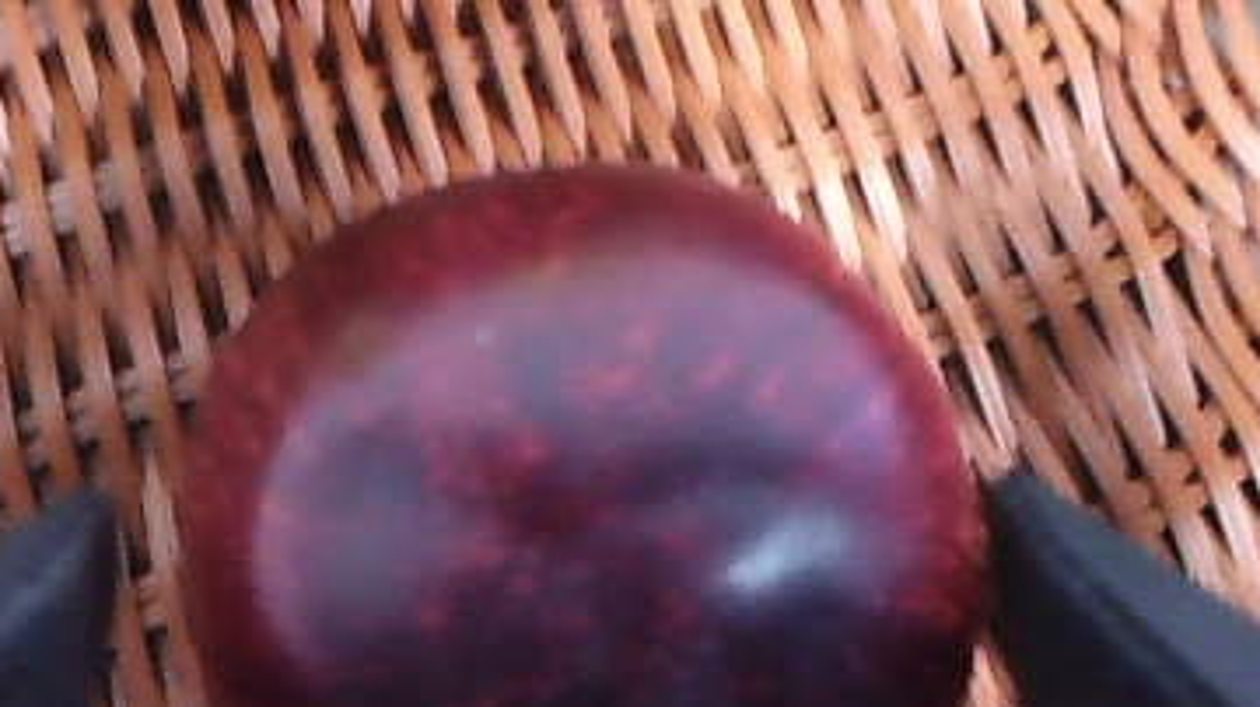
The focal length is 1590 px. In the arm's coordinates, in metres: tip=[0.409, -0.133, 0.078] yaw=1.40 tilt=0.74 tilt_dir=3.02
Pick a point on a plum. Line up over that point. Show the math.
Plum: at (582, 516)
Spot straight below the gripper: (571, 524)
Gap right in the picture ≈ 0.001 m
Gap up in the picture ≈ -0.003 m
Picture right, in the arm's axes = (cos(yaw), sin(yaw)) = (cos(1.40), sin(1.40)) = (0.170, 0.985)
Picture up, in the arm's axes = (-sin(yaw), cos(yaw)) = (-0.985, 0.170)
Move = gap right × picture right + gap up × picture up = 0.001 × (0.170, 0.985) + (-0.003) × (-0.985, 0.170) = (0.003, 0.000) m
New position = tip + move = (0.409, -0.133) + (0.003, 0.000) = (0.412, -0.133) m
Length of the move = √(0.003² + 0.000²) = 0.003 m
Lined up before the move (within 0.02 m)? 0.003 < 0.02, so yes
